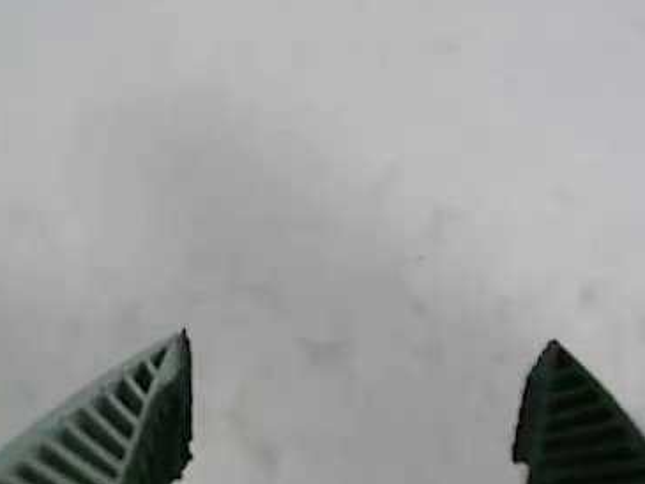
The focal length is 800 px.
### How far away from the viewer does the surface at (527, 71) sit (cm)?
Around 28cm

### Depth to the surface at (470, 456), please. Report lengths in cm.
Around 22cm

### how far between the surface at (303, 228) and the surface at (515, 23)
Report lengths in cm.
Around 12cm

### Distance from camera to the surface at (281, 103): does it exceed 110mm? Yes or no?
Yes

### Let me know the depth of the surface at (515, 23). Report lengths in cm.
Around 29cm

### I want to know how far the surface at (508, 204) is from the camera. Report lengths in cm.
Around 26cm

